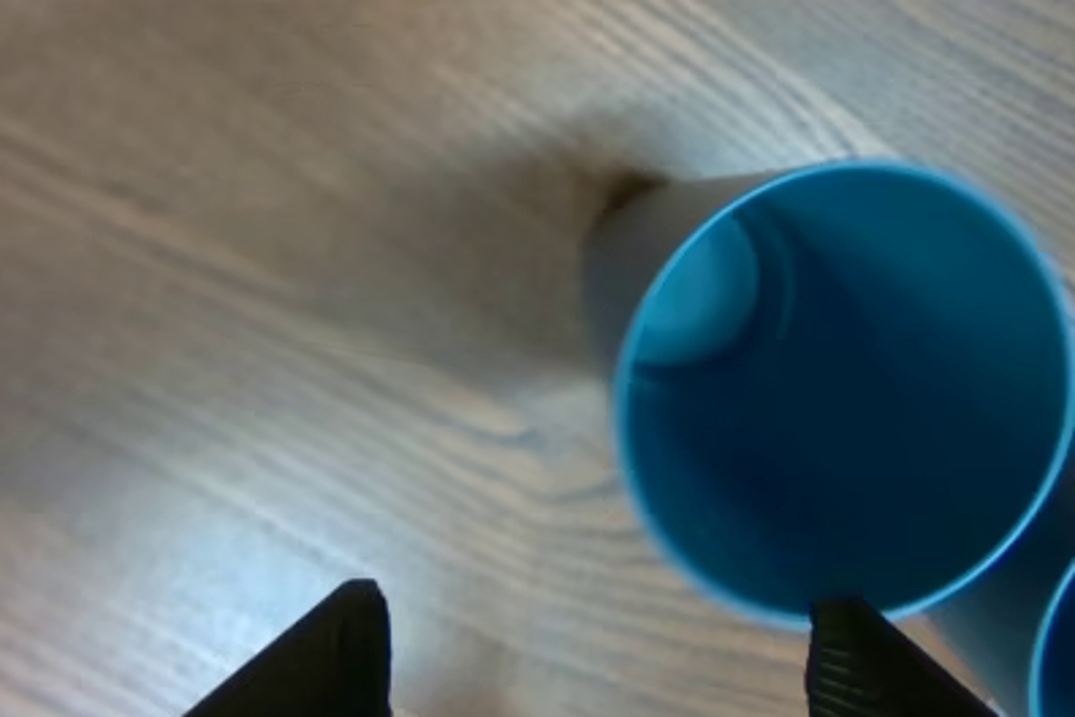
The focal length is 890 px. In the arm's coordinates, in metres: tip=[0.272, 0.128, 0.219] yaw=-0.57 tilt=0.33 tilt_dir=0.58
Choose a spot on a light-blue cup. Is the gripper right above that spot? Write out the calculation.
Light-blue cup: pixel (829, 308)
Where the gripper would land: (515, 306)
Error right in the image ≈ 0.098 m
Error up in the image ≈ 0.006 m
Image right, in the arm's axes = (cos(yaw), sin(yaw)) = (cos(-0.57), sin(-0.57)) = (0.842, -0.540)
Image up, in the arm's axes = (-sin(yaw), cos(yaw)) = (0.540, 0.842)
Move = error right · image right + error up · image up = 0.098 · (0.842, -0.540) + 0.006 · (0.540, 0.842) = (0.086, -0.048) m
New position = tip + move = (0.272, 0.128) + (0.086, -0.048) = (0.358, 0.080) m
Distance to move = √(0.086² + (-0.048)²) = 0.098 m
Lined up (within 0.02 m)? 0.098 ≥ 0.02, so no
